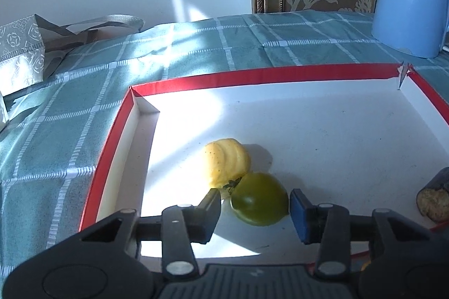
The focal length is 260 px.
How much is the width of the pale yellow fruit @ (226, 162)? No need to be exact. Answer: 3 cm
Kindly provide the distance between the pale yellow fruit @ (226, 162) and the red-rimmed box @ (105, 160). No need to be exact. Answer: 9 cm
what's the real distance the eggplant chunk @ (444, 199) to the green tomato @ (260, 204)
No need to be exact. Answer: 13 cm
